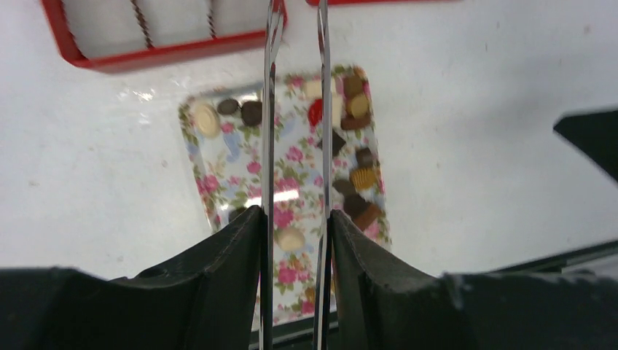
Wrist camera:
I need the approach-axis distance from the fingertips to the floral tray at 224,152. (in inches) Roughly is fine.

I'd say 7 in.

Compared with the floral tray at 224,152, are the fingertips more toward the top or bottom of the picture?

The fingertips are nearer the bottom of the picture than the floral tray at 224,152.

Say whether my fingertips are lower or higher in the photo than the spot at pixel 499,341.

In the photo, the fingertips appear higher than the spot at pixel 499,341.

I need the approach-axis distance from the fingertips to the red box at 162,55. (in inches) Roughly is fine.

I'd say 7 in.

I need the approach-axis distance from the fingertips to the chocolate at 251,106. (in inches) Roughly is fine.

I'd say 8 in.

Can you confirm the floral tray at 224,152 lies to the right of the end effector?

no

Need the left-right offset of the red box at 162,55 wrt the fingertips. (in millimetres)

130 mm left, more or less.

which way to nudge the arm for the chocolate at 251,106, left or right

Left, that's it.

